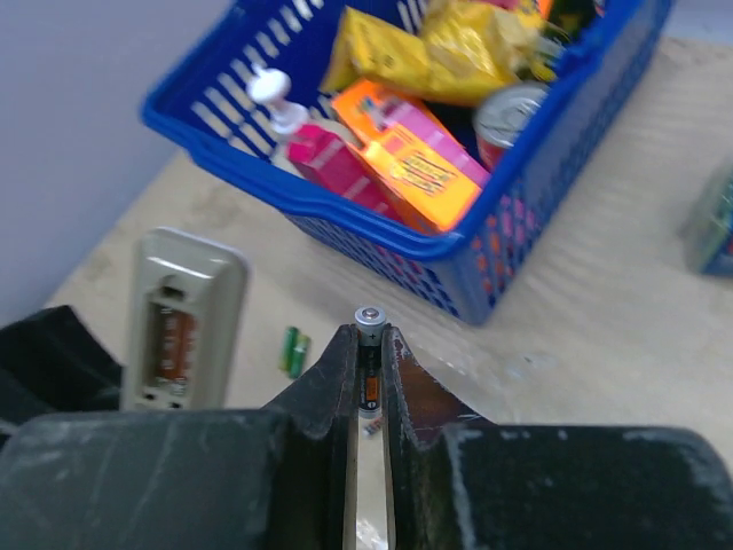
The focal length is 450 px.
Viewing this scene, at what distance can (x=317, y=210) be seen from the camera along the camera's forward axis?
0.236 meters

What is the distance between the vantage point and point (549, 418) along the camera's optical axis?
34.5 cm

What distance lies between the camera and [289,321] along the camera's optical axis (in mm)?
461

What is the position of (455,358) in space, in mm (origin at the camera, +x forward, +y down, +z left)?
(389, 66, -69)

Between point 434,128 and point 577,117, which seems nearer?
point 577,117

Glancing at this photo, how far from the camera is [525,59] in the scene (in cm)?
38.4

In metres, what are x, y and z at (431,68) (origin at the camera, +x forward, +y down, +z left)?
(0.377, -0.180, -0.047)

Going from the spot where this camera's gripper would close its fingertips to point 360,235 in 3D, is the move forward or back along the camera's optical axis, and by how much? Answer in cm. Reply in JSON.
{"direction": "forward", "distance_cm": 7.4}

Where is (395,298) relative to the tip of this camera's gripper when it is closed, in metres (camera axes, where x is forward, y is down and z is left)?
(0.283, -0.002, -0.021)

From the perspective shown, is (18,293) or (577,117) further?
(18,293)

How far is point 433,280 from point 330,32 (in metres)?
0.273

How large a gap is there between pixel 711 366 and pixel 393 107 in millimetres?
337

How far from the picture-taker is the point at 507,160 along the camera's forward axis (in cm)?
21.1

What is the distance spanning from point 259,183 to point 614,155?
34.1 cm

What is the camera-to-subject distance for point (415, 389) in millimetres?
92

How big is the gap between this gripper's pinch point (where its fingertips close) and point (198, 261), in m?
0.080

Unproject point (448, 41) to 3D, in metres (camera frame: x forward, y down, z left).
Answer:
(0.430, -0.231, -0.070)

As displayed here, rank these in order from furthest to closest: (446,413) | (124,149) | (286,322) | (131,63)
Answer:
(124,149) → (131,63) → (286,322) → (446,413)

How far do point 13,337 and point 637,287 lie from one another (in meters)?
0.422

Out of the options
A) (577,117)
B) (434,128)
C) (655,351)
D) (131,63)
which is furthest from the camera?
(131,63)

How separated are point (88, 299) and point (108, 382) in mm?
408

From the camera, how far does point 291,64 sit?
0.406 meters

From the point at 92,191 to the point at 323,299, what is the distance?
1.318 feet

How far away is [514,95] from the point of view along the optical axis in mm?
357

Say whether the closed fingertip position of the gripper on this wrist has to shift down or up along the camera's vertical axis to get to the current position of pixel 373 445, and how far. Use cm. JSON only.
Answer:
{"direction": "down", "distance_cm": 11.9}

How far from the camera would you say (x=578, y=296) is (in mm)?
377

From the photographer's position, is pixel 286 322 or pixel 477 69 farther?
pixel 286 322
